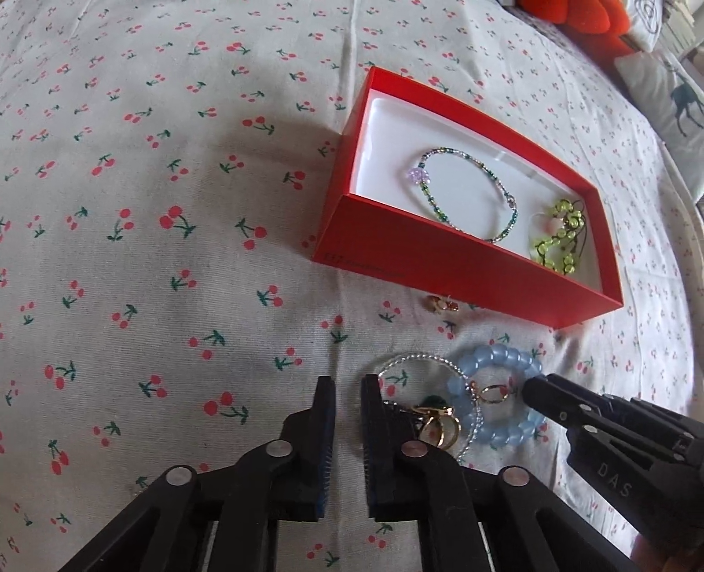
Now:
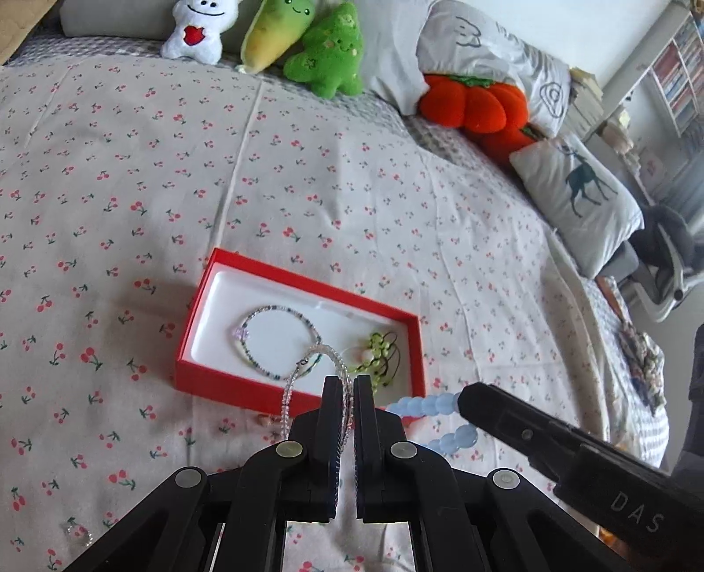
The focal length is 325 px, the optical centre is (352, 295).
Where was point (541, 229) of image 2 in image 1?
[654, 138]
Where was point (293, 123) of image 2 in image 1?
out of view
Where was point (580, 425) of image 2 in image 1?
[693, 354]
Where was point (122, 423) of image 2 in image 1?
[229, 315]
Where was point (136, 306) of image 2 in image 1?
[246, 150]
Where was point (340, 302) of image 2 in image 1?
[523, 156]
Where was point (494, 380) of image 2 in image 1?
[637, 284]
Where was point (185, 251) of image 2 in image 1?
[310, 88]
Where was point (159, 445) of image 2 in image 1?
[291, 346]
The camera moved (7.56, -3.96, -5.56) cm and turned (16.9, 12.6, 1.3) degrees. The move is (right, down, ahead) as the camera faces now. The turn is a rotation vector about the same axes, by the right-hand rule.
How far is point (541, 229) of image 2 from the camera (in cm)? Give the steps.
Same point in image 1: (654, 138)
Lens distortion: too large to triangulate
Depth ≈ 61.0 cm
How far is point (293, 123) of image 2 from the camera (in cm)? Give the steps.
Same point in image 1: out of view, so can't triangulate
Depth ≈ 39.9 cm
